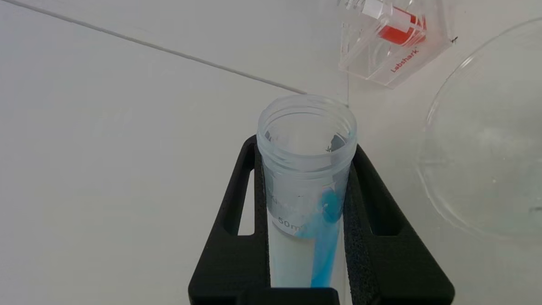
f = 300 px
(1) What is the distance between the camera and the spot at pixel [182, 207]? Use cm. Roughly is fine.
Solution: 31 centimetres.
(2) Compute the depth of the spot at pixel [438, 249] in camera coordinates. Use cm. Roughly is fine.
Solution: 25 centimetres.
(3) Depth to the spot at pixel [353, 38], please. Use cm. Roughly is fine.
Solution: 29 centimetres.
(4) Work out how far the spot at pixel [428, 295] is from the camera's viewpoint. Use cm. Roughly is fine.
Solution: 6 centimetres.
